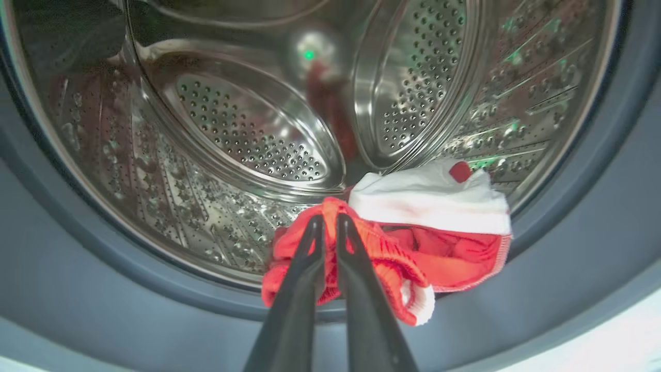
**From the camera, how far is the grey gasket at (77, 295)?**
11.2 centimeters.

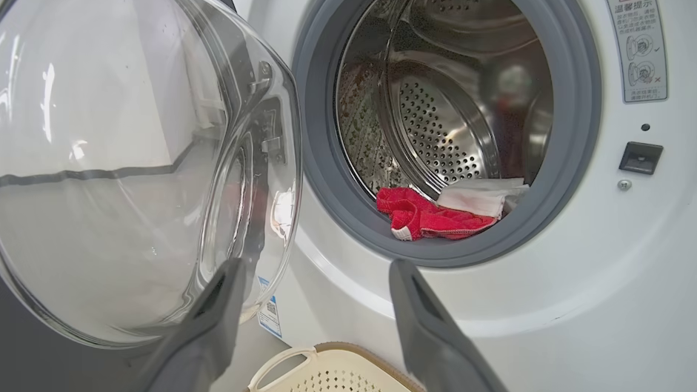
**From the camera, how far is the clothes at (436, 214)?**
47.2 centimeters.

